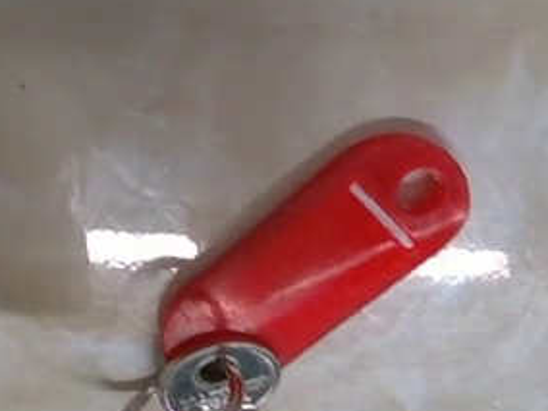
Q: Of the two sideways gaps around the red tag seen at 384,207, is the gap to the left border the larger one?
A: Yes.
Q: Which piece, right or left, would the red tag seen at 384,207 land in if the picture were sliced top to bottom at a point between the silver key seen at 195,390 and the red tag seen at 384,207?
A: Right.
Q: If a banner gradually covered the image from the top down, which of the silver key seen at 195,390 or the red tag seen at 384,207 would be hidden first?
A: The red tag.
